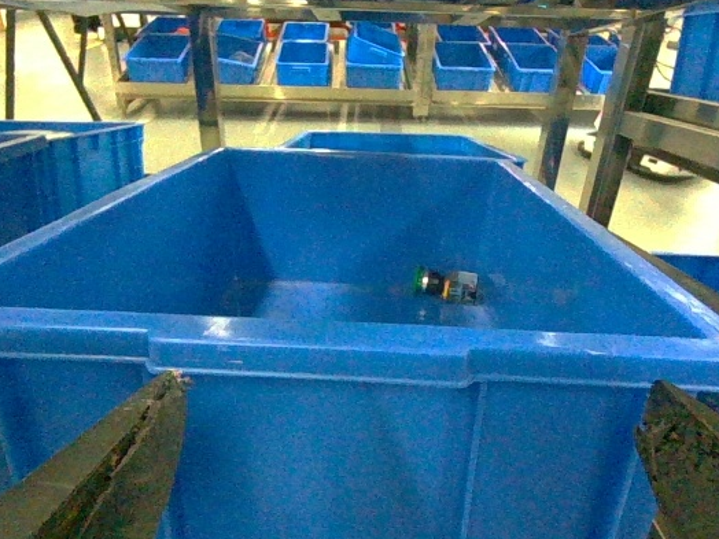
what depth is the point at (615, 527) at
24.2 cm

Hey, which is nearer the camera, the point at (192, 14) or the point at (631, 310)?
the point at (631, 310)

How far does the camera sit from the point at (281, 527)?
25.6 cm

